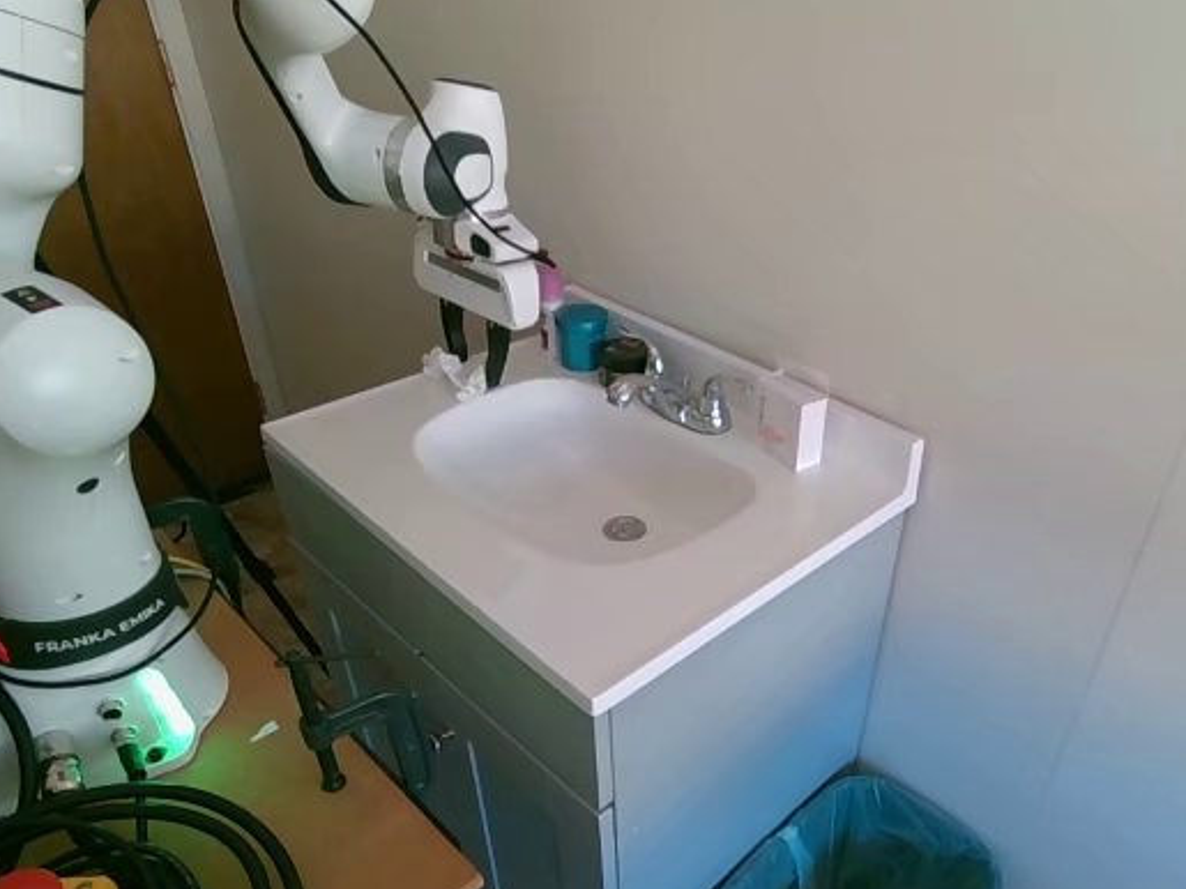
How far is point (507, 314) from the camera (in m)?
1.047
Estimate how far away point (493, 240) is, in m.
1.009
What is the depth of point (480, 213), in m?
1.017
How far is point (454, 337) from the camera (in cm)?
115.3
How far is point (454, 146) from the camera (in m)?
0.910
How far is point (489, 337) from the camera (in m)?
1.100
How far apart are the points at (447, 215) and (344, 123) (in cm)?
13.1
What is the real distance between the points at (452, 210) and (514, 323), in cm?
14.8
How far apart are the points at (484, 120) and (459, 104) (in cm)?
3.3
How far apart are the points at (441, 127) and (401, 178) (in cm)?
6.5
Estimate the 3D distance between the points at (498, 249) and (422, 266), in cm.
17.4
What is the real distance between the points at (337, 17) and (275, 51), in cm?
9.5
